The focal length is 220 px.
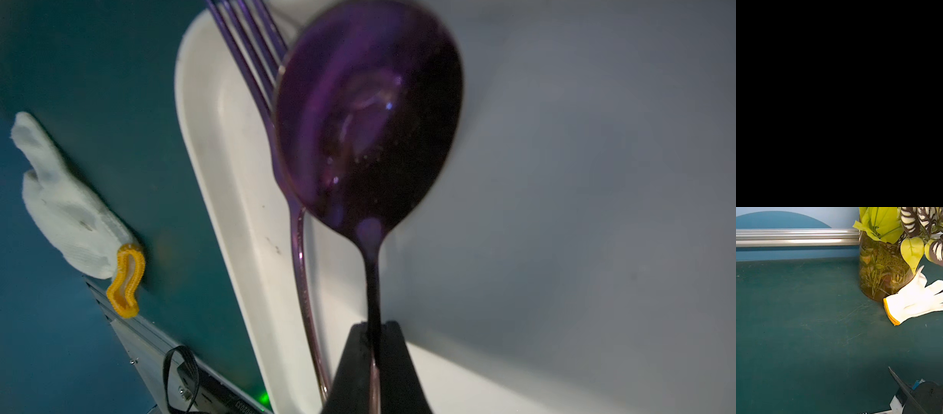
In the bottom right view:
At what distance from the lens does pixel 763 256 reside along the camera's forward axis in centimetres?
64.0

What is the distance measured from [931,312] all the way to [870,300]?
0.15 m

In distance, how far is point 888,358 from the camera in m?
0.45

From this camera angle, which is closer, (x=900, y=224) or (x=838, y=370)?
(x=900, y=224)

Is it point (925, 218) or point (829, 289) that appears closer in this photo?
point (925, 218)

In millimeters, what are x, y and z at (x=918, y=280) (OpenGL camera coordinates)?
(201, 67, -543)

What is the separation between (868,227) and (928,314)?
0.24 meters

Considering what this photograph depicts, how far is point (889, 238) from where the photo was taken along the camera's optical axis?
43.6 cm

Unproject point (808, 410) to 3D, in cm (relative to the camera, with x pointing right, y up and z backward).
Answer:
(-5.4, -17.1, -39.5)

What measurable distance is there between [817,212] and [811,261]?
117 millimetres

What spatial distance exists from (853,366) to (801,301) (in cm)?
20.3

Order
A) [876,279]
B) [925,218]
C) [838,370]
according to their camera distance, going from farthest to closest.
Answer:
1. [876,279]
2. [838,370]
3. [925,218]

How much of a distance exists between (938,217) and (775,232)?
0.41m

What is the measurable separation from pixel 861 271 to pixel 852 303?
0.08m

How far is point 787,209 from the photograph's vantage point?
0.58m

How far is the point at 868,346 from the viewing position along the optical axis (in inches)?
18.53

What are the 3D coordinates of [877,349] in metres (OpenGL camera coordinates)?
(0.084, -0.080, -0.466)

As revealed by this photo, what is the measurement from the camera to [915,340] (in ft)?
1.57

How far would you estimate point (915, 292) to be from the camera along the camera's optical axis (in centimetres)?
53.6

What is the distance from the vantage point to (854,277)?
0.60 m

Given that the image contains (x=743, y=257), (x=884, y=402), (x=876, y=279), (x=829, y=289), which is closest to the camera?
(x=884, y=402)

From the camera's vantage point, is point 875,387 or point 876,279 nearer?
point 875,387

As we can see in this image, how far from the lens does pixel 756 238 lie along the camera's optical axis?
1.929 ft
